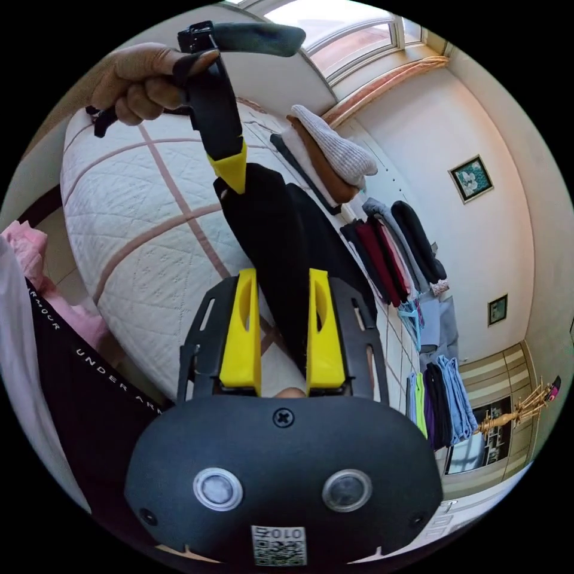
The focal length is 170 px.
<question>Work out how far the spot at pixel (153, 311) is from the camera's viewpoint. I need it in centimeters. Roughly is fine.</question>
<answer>15 cm</answer>
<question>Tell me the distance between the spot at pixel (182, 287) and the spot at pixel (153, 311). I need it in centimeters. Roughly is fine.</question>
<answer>4 cm</answer>
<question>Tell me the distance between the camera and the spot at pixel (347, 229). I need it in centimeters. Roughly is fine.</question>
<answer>55 cm</answer>
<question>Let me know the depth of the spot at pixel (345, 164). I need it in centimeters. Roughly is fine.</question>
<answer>41 cm</answer>
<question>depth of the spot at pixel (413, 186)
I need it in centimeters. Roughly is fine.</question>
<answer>141 cm</answer>
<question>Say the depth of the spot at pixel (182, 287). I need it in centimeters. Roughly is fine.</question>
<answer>17 cm</answer>
